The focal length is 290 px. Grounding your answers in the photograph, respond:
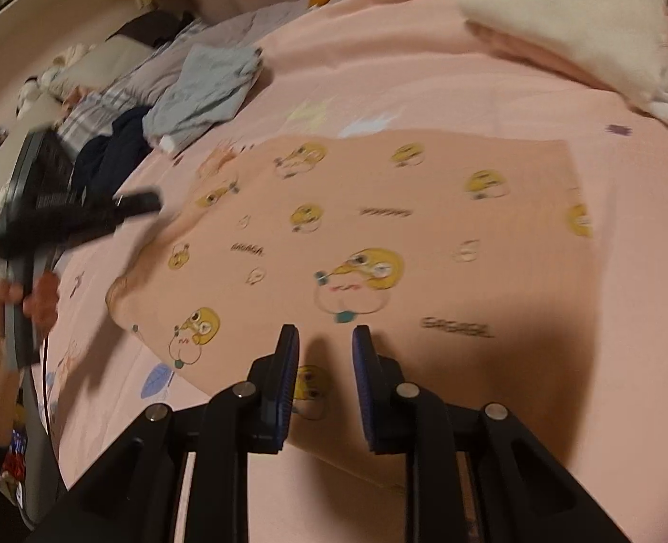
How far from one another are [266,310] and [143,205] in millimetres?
160

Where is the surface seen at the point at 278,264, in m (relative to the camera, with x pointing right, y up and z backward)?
(-0.036, 0.004, -0.188)

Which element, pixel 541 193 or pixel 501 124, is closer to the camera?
pixel 541 193

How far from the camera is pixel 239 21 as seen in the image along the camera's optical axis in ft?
2.66

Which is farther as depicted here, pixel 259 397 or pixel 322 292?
pixel 322 292

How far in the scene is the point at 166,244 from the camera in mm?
252

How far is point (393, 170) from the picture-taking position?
0.647ft

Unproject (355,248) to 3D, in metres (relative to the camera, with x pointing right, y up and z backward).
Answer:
(0.013, 0.013, -0.171)

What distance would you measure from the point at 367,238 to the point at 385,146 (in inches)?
3.72

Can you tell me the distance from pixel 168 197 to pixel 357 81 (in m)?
0.32

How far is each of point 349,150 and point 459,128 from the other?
0.10 metres

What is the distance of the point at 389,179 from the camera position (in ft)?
0.63

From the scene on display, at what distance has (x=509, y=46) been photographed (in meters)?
0.23

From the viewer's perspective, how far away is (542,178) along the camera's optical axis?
13.7 centimetres

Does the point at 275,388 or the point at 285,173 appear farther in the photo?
the point at 285,173

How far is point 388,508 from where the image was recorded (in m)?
0.10

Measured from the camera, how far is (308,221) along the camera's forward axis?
0.20 meters

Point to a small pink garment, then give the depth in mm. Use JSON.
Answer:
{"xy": [374, 245], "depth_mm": 166}

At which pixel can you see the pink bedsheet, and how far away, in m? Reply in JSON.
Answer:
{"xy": [422, 81], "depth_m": 0.276}
